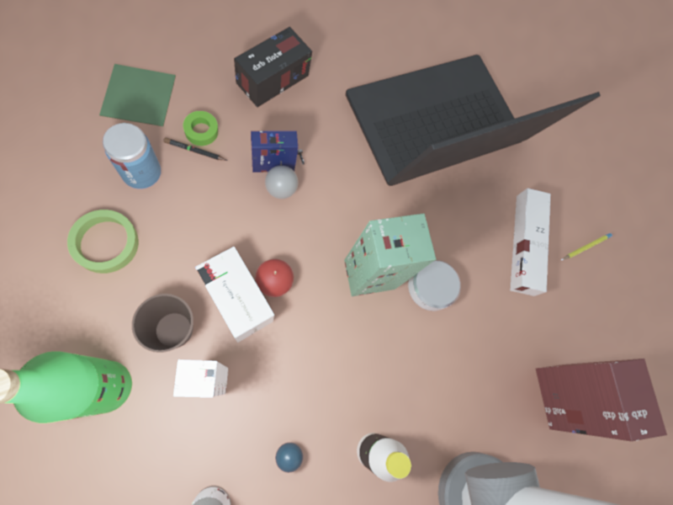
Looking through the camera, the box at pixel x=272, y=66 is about 79.3cm away.
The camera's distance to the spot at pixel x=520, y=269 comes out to 80.2cm.
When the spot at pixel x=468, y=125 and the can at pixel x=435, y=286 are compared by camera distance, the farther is the spot at pixel x=468, y=125.
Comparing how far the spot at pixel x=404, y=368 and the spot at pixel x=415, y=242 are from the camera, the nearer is the spot at pixel x=415, y=242.
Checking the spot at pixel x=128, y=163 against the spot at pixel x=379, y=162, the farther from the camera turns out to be the spot at pixel x=379, y=162.
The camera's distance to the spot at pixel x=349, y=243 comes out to 79.8cm.
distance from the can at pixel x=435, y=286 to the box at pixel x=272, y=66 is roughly 47.3cm
